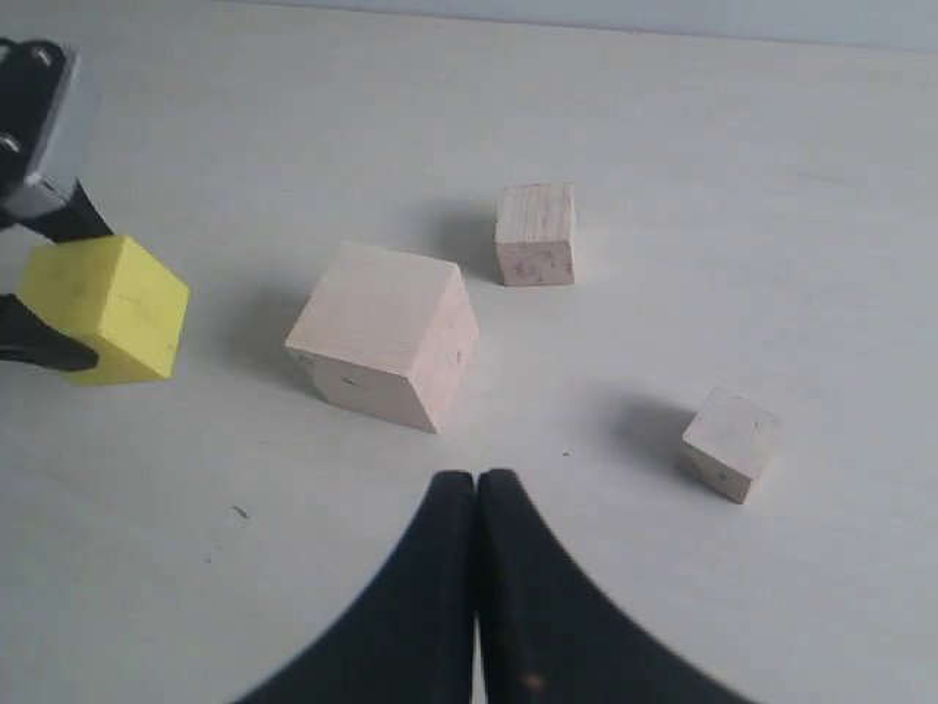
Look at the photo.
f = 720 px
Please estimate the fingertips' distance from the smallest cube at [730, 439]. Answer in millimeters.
293

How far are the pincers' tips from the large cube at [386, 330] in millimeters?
294

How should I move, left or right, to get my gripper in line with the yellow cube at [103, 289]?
left

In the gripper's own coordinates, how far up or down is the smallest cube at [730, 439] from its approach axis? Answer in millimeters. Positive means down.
115

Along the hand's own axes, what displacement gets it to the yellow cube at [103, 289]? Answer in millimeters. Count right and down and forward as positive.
-195, 47, 277

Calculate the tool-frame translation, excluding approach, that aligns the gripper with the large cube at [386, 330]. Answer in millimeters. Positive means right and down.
-44, 73

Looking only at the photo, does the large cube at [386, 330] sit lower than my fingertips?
no

